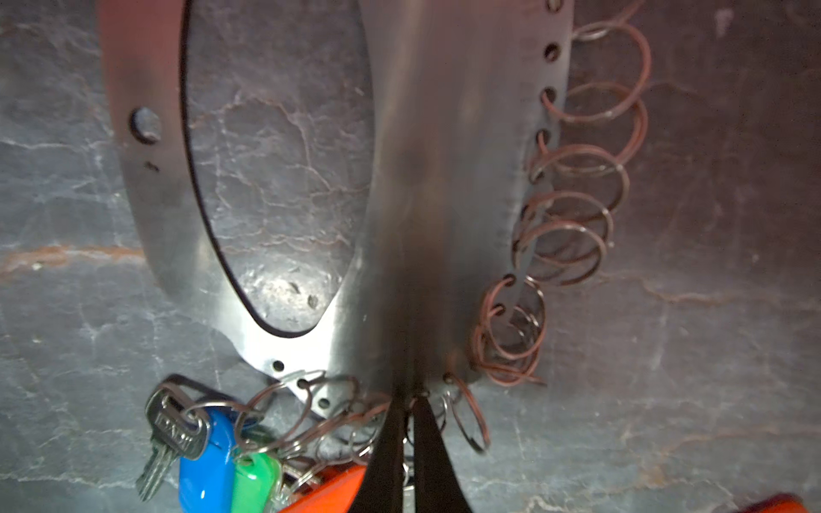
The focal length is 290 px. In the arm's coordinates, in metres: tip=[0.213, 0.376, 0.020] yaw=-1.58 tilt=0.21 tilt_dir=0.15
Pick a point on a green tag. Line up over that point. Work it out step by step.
Green tag: at (258, 478)
Where the gripper would land: (403, 396)
Offset right in the picture ≈ -0.052 m
Offset up in the picture ≈ -0.028 m
Picture right, in the arm's axes = (cos(yaw), sin(yaw)) = (cos(-1.58), sin(-1.58)) = (-0.009, -1.000)
Picture up, in the arm's axes = (-sin(yaw), cos(yaw)) = (1.000, -0.009)
Move = offset right × picture right + offset up × picture up = -0.052 × (-0.009, -1.000) + (-0.028) × (1.000, -0.009) = (-0.028, 0.052) m
Target = tip + move = (0.213, 0.376) + (-0.028, 0.052) = (0.185, 0.428) m
Length of the move = √((-0.028)² + 0.052²) = 0.059 m
Already lined up (within 0.02 m)? 0.059 ≥ 0.02, so no
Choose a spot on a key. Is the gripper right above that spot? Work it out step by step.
Key: at (178, 433)
Where the gripper would land: (403, 396)
Offset right in the picture ≈ -0.079 m
Offset up in the picture ≈ -0.013 m
Picture right, in the arm's axes = (cos(yaw), sin(yaw)) = (cos(-1.58), sin(-1.58)) = (-0.009, -1.000)
Picture up, in the arm's axes = (-sin(yaw), cos(yaw)) = (1.000, -0.009)
Move = offset right × picture right + offset up × picture up = -0.079 × (-0.009, -1.000) + (-0.013) × (1.000, -0.009) = (-0.012, 0.079) m
Target = tip + move = (0.213, 0.376) + (-0.012, 0.079) = (0.201, 0.455) m
Length of the move = √((-0.012)² + 0.079²) = 0.080 m
Lined up (within 0.02 m)? 0.080 ≥ 0.02, so no
